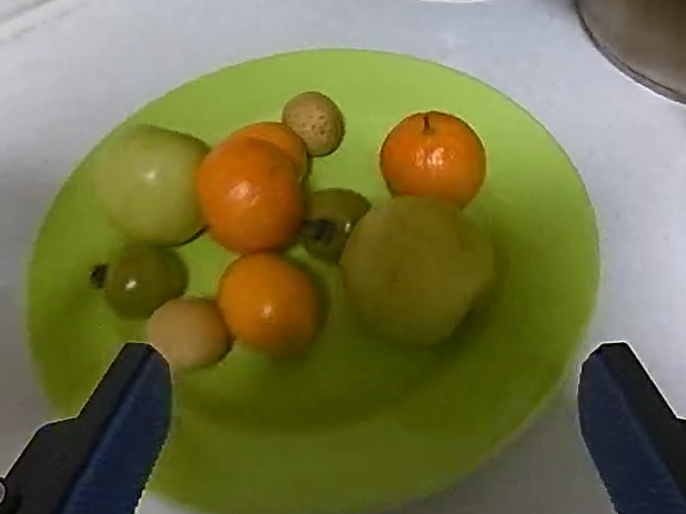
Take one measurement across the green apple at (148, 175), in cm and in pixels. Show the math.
Actual size: about 4.5 cm
Endpoints: (145, 245), (151, 125)
Apparent size = sqrt((151 - 145)^2 + (245 - 125)^2) = 120 px
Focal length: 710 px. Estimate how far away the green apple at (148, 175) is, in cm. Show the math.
Depth = focal length * actual size / apparent size = 710 * 4.5 / 120 = 26.6 cm
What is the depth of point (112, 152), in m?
0.26
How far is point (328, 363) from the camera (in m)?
0.24
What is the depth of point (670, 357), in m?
0.23
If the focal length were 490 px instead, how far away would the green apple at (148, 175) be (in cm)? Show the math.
Depth = focal length * actual size / apparent size = 490 * 4.5 / 120 = 18.4 cm
